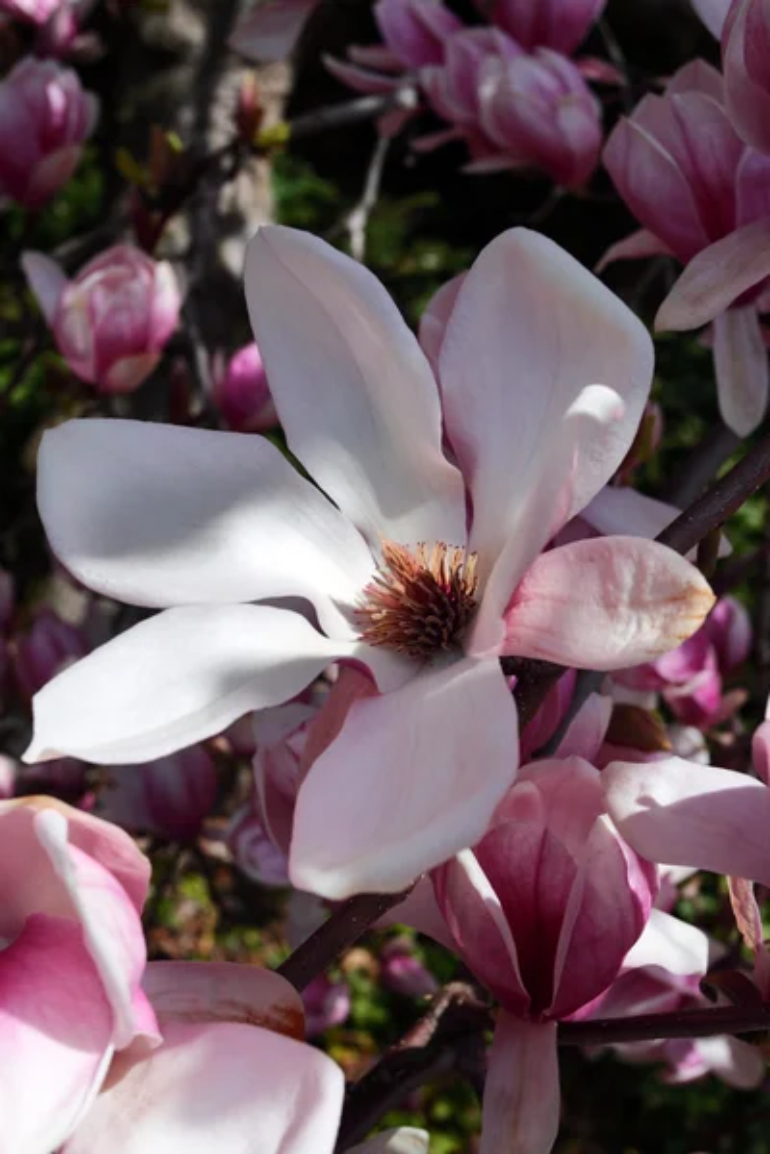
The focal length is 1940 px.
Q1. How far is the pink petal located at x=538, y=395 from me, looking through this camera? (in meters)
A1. 0.364 meters

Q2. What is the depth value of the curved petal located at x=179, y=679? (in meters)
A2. 0.355 meters

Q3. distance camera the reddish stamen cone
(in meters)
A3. 0.397 meters

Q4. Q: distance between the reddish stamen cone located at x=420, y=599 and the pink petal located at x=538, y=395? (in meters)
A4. 0.055 meters

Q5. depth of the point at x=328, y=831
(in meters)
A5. 0.326 meters

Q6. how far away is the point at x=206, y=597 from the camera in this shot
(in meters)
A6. 0.376 meters

